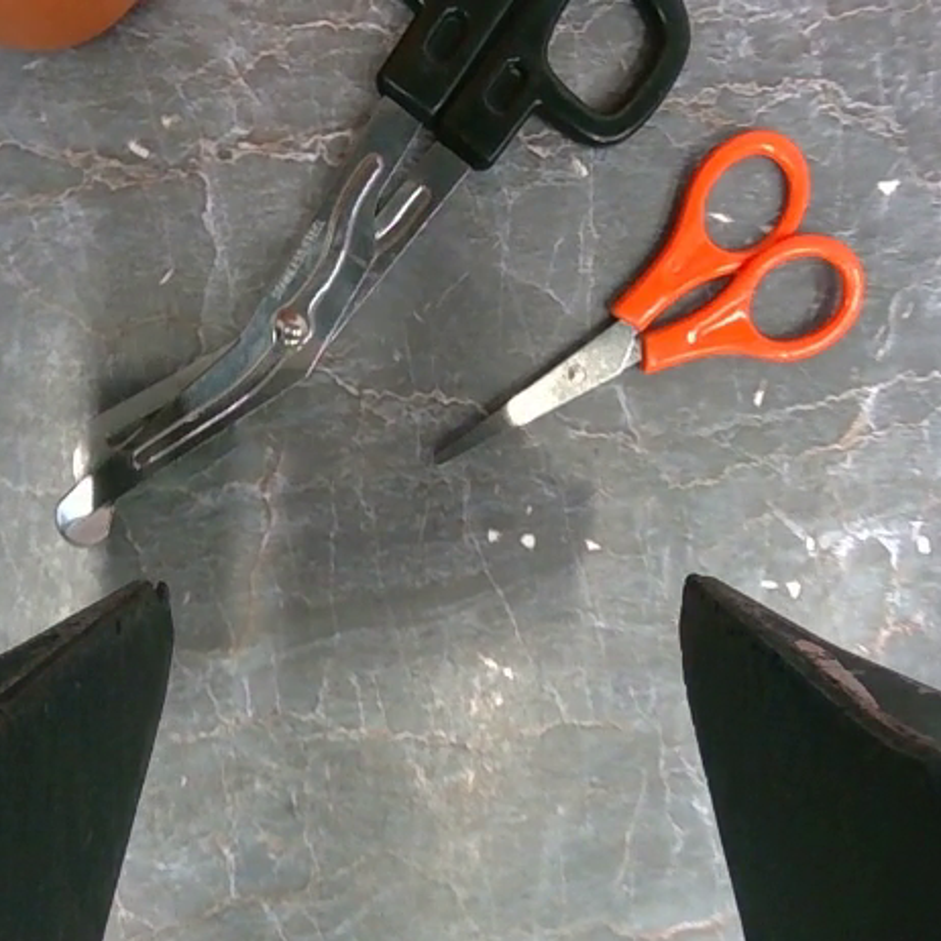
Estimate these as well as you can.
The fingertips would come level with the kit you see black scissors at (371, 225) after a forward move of 2.2 inches.
